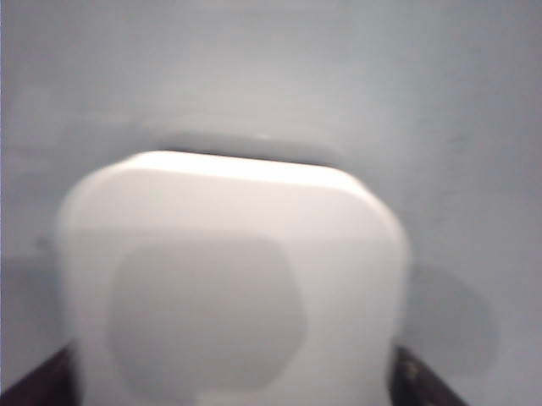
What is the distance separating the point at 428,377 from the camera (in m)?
0.086

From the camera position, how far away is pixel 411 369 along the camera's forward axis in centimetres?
9.0

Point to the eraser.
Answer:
(229, 279)
